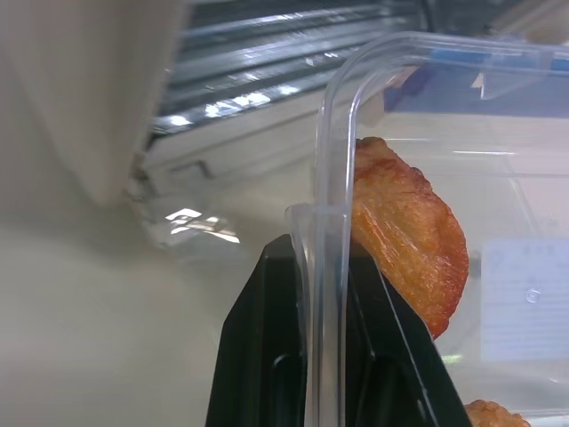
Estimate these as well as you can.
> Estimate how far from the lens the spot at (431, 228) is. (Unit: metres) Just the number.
0.101
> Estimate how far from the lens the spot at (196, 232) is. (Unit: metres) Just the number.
0.167
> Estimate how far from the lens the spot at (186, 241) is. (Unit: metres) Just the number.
0.164
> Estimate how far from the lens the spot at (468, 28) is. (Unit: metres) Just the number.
0.231
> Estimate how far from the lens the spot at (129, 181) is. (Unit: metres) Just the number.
0.156
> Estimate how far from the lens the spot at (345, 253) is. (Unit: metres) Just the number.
0.080
